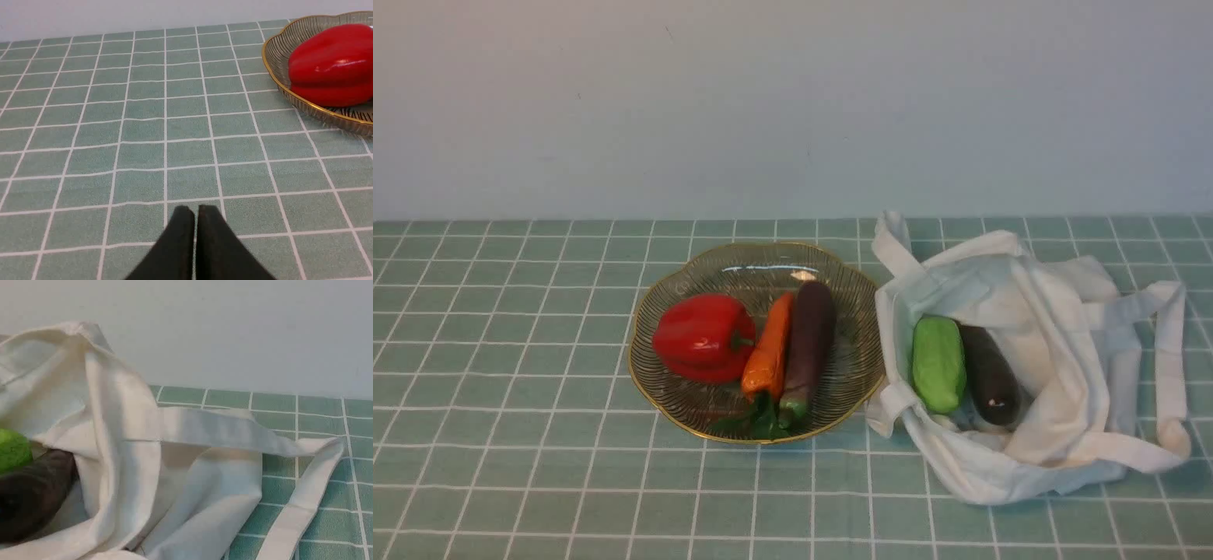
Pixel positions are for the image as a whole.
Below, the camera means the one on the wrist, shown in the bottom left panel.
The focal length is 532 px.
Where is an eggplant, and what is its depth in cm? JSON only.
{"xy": [20, 497], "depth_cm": 31.5}
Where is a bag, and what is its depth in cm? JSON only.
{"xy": [117, 471], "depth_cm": 32.6}
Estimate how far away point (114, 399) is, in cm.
35.9
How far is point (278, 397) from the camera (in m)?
0.554
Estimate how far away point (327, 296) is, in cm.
49.1
